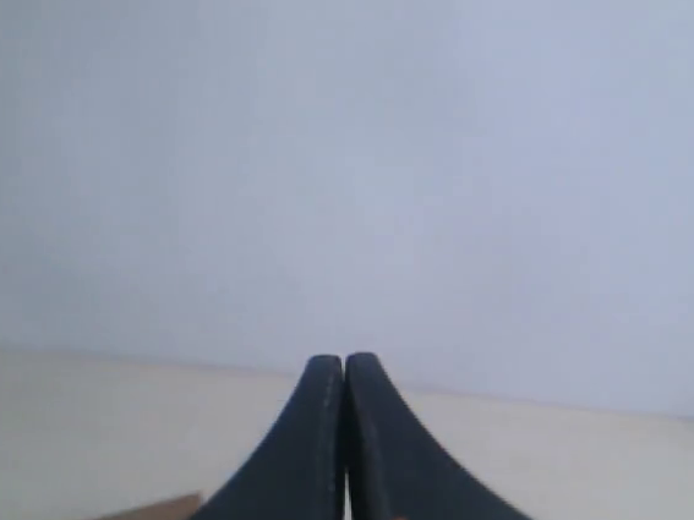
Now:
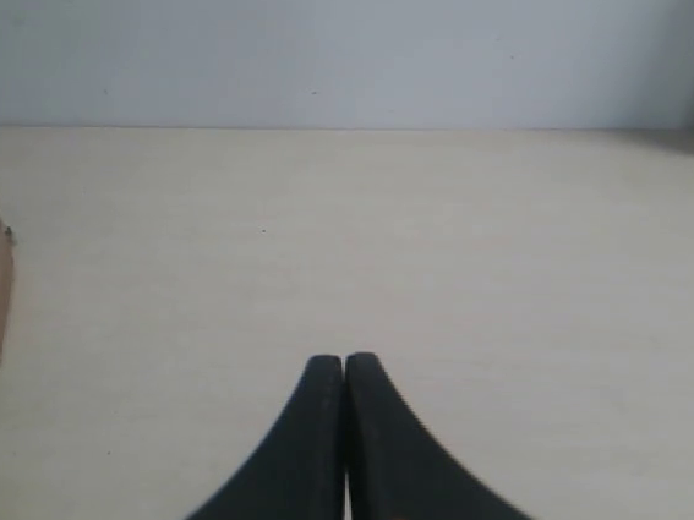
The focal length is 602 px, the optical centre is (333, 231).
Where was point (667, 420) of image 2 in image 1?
out of view
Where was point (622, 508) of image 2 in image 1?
out of view
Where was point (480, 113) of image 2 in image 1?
[628, 399]
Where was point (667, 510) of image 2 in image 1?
out of view
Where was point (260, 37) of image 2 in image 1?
[419, 324]
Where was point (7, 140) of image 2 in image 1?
[210, 390]
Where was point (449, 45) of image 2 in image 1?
[596, 345]
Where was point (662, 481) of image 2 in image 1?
out of view
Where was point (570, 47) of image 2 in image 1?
out of view
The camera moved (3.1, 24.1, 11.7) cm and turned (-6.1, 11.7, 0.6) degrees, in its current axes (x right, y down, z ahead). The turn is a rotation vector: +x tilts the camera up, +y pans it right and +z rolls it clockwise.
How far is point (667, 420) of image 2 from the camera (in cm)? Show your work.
Same point in image 1: out of view, so can't triangulate
Estimated depth ≈ 33.2 cm
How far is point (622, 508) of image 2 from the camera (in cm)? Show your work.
Same point in image 1: out of view, so can't triangulate
Estimated depth ≈ 29.2 cm
